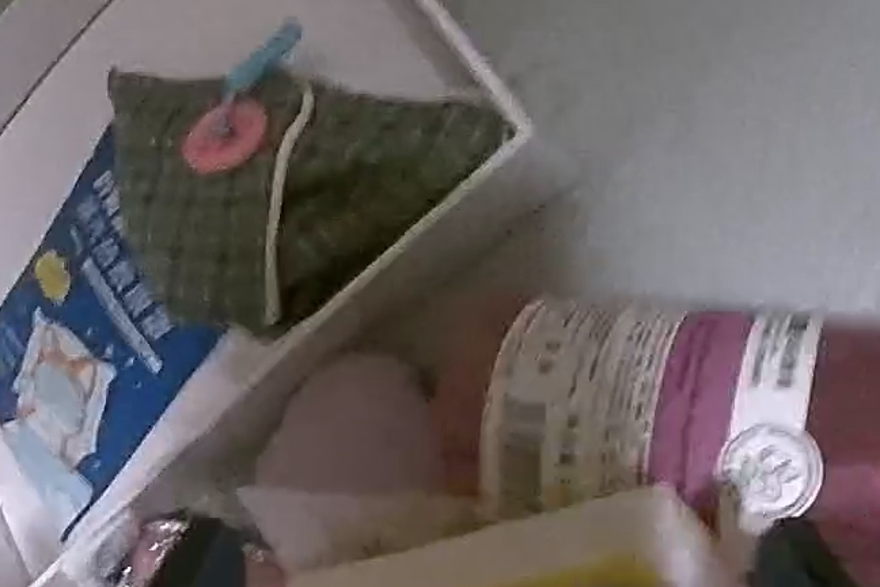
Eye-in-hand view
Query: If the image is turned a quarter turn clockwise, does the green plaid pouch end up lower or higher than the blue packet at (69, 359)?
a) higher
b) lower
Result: b
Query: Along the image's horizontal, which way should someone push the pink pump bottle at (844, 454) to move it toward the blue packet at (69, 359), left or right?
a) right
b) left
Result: b
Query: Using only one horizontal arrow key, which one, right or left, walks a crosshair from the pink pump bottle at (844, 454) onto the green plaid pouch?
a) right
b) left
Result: b
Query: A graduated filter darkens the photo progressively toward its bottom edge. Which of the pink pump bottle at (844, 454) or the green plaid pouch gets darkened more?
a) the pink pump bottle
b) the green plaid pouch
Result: a
